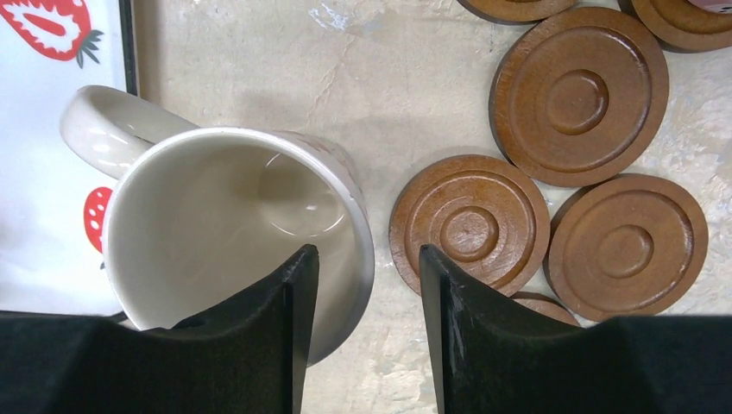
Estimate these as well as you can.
Pulling the plain cream cup at <230, 194> toward the side edge of the photo it's closest to: left or right?
A) right
B) left
B
Mirror this picture across its horizontal midline: is the plain cream cup at <230, 194> now right or left of centre?
A) left
B) right
A
